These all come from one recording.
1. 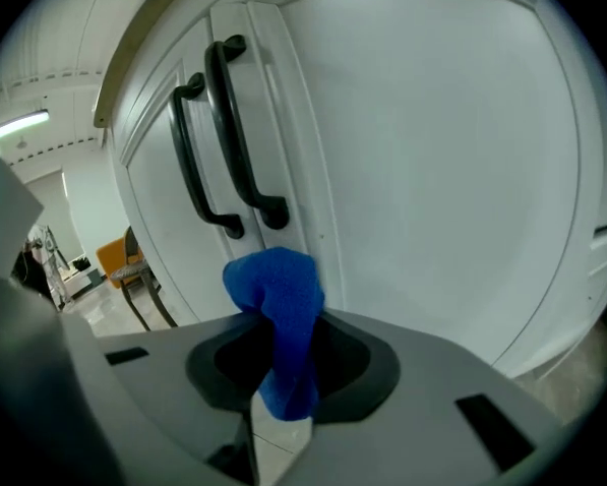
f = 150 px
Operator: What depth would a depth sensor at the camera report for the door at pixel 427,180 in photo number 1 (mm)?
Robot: 62mm
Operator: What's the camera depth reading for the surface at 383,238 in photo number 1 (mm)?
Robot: 82mm
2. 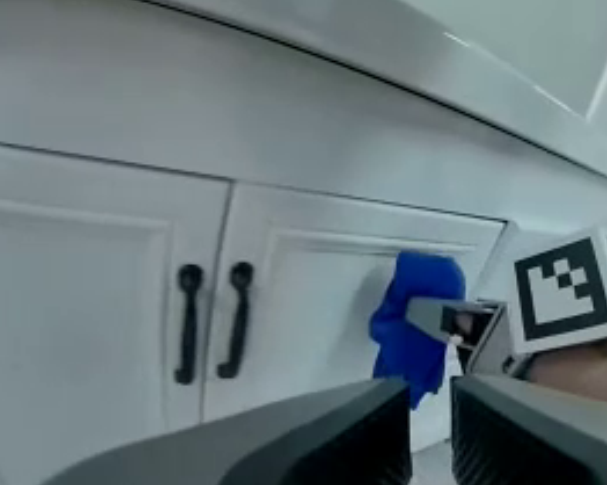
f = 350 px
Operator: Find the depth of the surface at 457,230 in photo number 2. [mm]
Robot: 332mm
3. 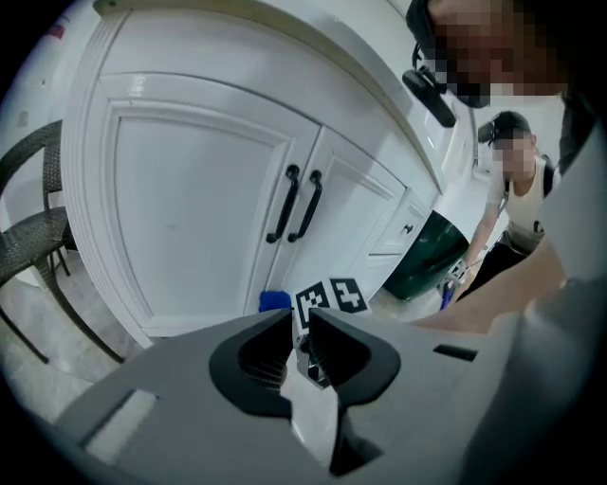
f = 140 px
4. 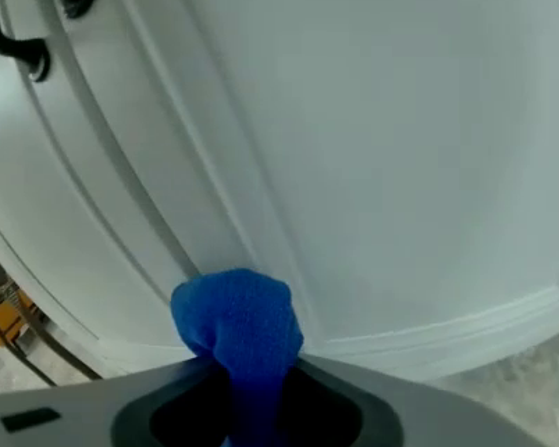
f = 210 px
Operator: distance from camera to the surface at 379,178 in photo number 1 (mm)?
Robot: 69mm
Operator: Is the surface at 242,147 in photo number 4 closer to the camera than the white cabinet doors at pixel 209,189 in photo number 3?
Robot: yes
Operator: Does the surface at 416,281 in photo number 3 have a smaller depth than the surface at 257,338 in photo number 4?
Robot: no
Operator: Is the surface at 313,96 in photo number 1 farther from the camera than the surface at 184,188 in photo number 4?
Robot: no
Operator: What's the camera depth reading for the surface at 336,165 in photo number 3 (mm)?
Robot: 216mm
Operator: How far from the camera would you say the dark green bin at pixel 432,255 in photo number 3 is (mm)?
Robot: 681mm
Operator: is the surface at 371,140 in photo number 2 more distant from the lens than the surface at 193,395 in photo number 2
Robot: no
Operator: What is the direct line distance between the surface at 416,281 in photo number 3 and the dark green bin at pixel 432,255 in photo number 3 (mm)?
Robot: 256mm
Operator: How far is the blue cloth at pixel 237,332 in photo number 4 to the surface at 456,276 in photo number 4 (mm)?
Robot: 119mm
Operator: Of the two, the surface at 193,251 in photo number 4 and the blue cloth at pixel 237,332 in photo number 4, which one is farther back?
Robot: the surface at 193,251 in photo number 4
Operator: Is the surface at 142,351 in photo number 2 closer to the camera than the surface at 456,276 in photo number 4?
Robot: no
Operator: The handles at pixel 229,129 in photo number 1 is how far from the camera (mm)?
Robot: 52mm
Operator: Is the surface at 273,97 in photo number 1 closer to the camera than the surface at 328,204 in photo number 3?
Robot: yes
